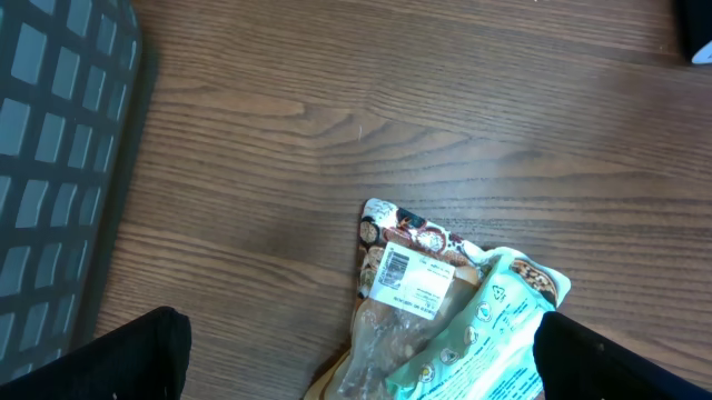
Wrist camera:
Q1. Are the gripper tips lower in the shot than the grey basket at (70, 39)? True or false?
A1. True.

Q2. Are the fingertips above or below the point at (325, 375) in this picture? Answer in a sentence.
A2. The fingertips appear above the point at (325, 375) in the picture.

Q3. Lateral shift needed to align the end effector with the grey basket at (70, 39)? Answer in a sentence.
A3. Lining my fingers up with the grey basket at (70, 39) takes a sideways move of 15.2 cm to the left.

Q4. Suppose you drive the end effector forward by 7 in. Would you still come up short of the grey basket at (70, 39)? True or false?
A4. false

